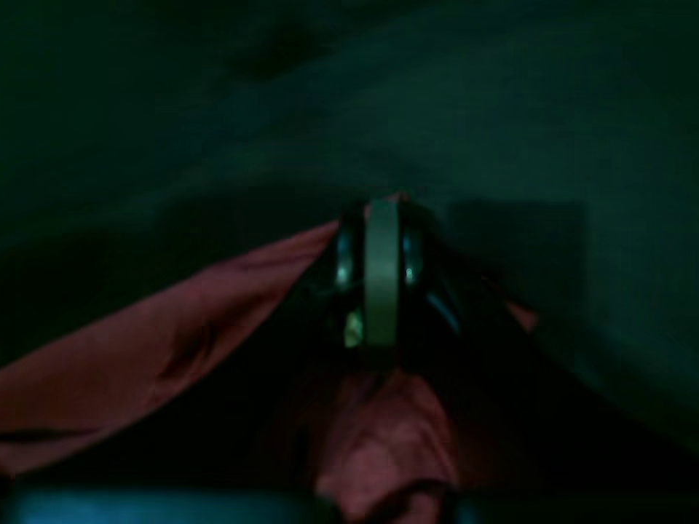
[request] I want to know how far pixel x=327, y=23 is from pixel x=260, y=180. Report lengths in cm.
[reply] 5.2 cm
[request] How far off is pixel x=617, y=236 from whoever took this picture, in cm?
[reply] 11.8 cm
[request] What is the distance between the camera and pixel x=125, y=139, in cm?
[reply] 14.0 cm
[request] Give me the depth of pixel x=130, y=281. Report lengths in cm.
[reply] 14.9 cm
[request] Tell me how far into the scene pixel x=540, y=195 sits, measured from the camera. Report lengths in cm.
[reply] 12.0 cm
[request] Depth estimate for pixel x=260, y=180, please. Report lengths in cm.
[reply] 13.4 cm
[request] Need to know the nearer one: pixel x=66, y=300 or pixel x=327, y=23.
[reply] pixel x=327, y=23
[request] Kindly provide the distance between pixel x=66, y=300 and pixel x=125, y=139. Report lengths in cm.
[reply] 6.3 cm
